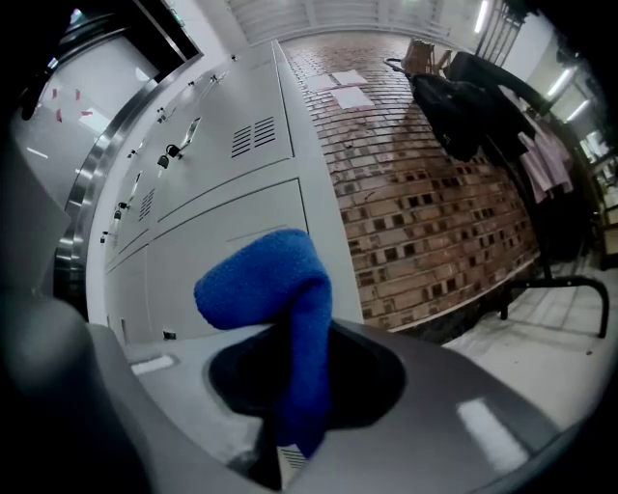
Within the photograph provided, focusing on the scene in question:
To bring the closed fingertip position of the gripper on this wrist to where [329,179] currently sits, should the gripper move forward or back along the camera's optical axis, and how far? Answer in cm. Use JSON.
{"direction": "forward", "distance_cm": 2.5}

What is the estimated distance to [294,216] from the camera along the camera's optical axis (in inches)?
5.19

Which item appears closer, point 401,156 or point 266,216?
point 266,216

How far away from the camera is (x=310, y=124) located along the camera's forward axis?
152 millimetres

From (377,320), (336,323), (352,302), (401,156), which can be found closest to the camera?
(336,323)

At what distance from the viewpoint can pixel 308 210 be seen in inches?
5.12

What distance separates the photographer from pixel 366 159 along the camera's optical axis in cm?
59.9

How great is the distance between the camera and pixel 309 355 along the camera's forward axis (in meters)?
0.078

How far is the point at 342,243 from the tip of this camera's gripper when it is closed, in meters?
0.066

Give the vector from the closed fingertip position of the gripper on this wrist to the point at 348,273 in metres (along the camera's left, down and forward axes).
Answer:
(-0.038, -0.031, 0.007)

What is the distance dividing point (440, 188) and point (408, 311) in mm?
562

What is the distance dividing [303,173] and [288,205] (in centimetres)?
3.9

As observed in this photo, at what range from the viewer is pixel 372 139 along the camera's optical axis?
2.014ft

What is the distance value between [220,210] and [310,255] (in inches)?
5.04

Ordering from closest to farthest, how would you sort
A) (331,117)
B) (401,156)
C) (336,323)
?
(336,323)
(401,156)
(331,117)

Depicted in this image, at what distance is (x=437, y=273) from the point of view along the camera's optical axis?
1.519ft

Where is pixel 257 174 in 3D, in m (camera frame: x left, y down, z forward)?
(0.060, -0.083, 0.151)

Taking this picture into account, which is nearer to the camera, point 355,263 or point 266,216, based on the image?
point 266,216

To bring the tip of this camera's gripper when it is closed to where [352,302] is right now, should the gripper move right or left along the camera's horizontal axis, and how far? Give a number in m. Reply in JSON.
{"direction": "right", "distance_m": 0.041}

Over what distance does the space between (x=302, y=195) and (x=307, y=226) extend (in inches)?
1.26

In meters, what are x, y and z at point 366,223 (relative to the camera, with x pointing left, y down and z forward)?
(-0.224, -0.092, 0.551)

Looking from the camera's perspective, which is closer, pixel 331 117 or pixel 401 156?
pixel 401 156

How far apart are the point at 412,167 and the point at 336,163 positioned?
36.6 centimetres

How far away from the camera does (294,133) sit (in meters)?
0.153

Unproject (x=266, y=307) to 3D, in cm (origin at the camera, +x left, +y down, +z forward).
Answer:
(2.6, 3.7, 8.4)

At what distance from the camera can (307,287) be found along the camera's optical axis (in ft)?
0.292

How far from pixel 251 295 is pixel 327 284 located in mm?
49
